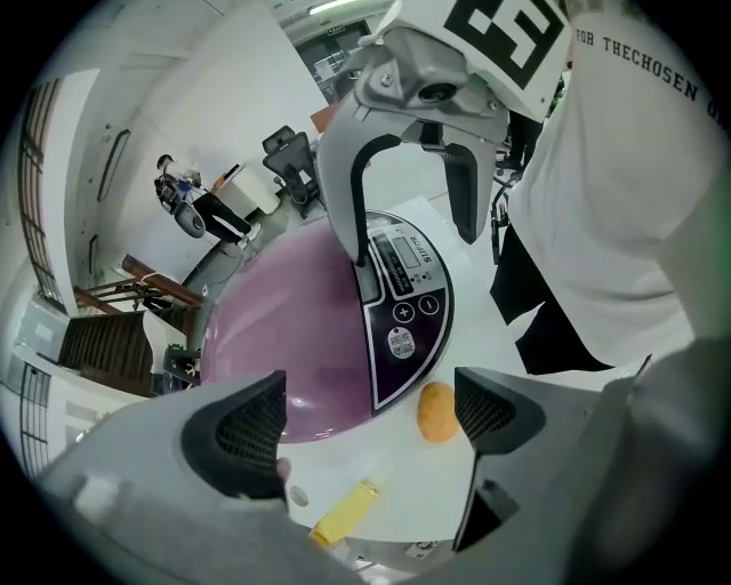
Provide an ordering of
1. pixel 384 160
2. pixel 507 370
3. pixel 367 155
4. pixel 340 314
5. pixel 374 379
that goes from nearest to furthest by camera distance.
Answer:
pixel 367 155
pixel 374 379
pixel 340 314
pixel 507 370
pixel 384 160

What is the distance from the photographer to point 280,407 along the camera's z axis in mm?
64

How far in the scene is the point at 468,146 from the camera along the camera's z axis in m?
0.084

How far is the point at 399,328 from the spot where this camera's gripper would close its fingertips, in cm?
2.9

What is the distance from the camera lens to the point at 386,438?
0.821 feet

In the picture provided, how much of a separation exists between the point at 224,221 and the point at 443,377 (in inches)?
103.43

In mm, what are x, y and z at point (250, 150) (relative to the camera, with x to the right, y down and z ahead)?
(-1563, -1818, 1655)

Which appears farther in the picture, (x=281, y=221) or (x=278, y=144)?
(x=281, y=221)

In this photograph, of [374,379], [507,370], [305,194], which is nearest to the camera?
[374,379]

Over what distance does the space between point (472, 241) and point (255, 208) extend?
10.181ft

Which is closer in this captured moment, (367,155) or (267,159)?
(367,155)

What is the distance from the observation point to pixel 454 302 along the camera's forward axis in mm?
128

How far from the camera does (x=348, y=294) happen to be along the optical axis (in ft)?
0.440

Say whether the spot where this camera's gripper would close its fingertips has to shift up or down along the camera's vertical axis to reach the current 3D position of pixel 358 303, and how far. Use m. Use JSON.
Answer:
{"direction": "up", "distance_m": 0.041}

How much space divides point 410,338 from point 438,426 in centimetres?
20.1

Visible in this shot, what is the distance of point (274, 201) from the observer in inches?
83.30

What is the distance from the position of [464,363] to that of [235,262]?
2666 mm

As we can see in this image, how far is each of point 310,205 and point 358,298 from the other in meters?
2.481

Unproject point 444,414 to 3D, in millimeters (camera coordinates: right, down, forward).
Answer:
(111, 186, 205)

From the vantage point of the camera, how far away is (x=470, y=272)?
33.0cm

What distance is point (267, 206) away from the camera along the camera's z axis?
2.087 m

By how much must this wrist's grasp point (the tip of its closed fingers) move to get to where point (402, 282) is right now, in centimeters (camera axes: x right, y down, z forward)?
(1.9, -5.7, 2.5)

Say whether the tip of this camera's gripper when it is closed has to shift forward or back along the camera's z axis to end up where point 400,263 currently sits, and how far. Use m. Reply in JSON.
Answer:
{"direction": "forward", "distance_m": 0.035}

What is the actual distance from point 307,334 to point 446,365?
25.6 cm

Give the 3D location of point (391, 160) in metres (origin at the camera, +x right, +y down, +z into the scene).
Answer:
(0.324, -1.804, 2.123)

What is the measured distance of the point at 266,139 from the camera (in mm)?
1178

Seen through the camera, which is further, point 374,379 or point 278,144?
point 278,144
